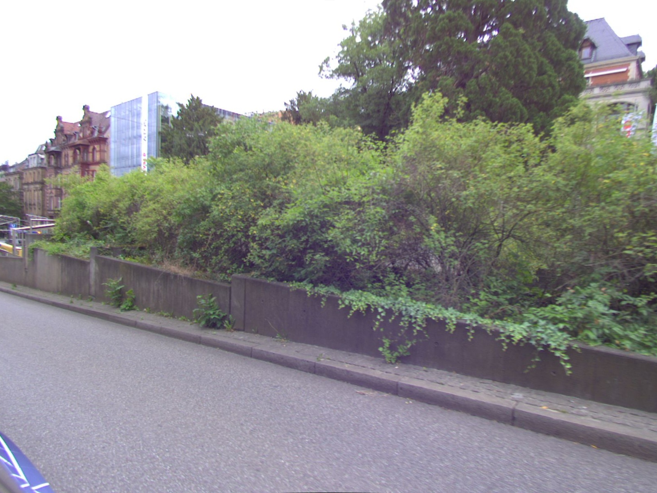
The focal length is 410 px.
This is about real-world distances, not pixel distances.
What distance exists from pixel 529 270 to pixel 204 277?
541cm

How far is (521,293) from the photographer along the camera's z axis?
485 cm

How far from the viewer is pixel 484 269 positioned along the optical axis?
595 centimetres

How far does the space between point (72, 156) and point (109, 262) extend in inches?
2775

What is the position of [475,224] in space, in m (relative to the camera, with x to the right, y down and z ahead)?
(2.26, -0.33, 6.29)

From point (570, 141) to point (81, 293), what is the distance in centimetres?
1191

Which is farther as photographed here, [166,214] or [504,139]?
[166,214]

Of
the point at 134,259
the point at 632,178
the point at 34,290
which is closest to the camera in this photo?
the point at 632,178

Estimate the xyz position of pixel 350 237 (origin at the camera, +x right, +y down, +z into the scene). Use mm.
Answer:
(293, -111, 5330)

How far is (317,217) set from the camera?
6.01 m

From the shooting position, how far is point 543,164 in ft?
16.7

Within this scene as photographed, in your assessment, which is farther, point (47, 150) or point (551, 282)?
point (47, 150)

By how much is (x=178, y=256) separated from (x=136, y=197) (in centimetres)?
237

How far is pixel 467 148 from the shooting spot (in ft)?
19.4

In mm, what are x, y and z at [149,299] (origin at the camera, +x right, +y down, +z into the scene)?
(-3764, 1075, 8662)

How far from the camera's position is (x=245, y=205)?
742cm

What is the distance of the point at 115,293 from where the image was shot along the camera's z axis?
9.60 m

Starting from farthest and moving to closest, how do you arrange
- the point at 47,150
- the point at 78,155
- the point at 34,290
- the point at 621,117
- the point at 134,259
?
1. the point at 47,150
2. the point at 78,155
3. the point at 34,290
4. the point at 134,259
5. the point at 621,117

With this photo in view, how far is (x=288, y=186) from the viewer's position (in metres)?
7.05

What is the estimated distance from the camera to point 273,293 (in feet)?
19.9

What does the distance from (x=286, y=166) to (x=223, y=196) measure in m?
1.60

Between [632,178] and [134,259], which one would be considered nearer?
[632,178]

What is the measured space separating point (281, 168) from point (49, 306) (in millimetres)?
8032
